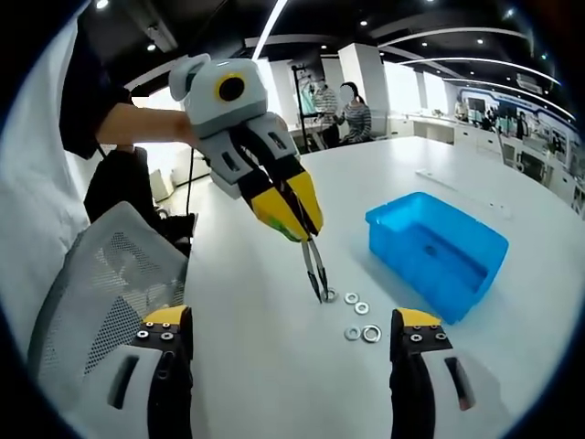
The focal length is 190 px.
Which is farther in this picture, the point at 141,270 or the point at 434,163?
the point at 434,163

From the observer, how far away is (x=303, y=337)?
0.525 ft

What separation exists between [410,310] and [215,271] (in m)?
0.251

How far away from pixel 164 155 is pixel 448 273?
15.166 ft

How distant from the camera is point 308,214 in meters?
0.143

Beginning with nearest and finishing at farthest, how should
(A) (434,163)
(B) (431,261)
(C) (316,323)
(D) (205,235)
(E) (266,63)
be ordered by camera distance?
(B) (431,261) → (C) (316,323) → (D) (205,235) → (A) (434,163) → (E) (266,63)

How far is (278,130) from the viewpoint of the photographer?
0.167 metres

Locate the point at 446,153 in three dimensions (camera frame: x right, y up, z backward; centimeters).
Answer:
(64.1, 29.7, -58.3)

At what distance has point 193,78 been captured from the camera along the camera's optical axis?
4.29 inches

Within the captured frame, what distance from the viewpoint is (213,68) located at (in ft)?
0.346

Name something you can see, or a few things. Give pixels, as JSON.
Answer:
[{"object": "tweezers", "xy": [320, 273]}]

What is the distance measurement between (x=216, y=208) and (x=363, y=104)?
203.1cm

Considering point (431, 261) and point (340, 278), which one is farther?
point (340, 278)

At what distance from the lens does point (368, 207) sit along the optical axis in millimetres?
337

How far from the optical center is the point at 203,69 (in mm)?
103

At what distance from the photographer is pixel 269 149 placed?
0.521 ft

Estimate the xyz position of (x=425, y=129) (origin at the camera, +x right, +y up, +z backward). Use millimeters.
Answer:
(2130, 1531, -2317)

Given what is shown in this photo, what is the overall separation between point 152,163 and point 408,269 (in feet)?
15.397
